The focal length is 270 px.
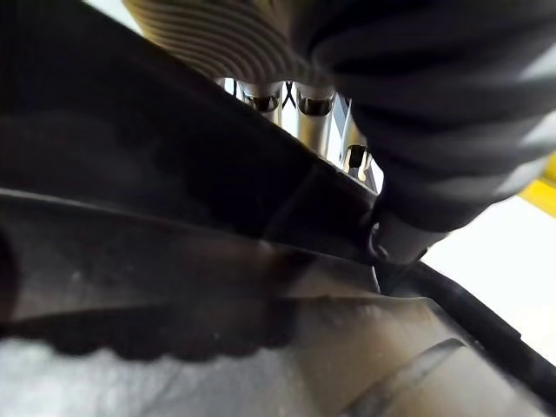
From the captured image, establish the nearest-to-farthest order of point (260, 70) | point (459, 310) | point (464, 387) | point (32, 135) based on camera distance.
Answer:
point (32, 135) < point (260, 70) < point (464, 387) < point (459, 310)

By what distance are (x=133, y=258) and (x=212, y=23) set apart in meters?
0.062

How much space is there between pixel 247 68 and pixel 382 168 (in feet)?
0.157

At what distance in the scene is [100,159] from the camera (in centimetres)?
6.6

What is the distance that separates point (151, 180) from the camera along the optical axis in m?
0.074

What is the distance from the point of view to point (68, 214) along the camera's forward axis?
69mm

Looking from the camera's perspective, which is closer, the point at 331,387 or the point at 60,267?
the point at 60,267

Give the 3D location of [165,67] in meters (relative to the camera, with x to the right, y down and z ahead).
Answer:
(-0.027, -0.035, 0.061)

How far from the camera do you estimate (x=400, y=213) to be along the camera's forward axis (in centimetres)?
8.7

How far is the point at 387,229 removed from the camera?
0.096 m

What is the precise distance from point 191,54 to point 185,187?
37mm

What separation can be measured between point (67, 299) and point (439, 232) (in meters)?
0.102

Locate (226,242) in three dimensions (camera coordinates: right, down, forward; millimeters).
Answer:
(-20, 6, 94)

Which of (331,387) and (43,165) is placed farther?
(331,387)

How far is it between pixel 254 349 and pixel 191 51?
0.283ft

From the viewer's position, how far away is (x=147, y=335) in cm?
6.6

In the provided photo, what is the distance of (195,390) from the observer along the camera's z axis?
6.6 cm

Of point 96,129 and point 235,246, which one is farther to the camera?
point 235,246

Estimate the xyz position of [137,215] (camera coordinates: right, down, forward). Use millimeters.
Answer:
(-42, -3, 79)

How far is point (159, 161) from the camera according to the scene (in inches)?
2.83

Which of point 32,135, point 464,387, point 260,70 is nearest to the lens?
point 32,135

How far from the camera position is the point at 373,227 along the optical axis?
103 mm

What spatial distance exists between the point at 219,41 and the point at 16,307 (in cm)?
7.5
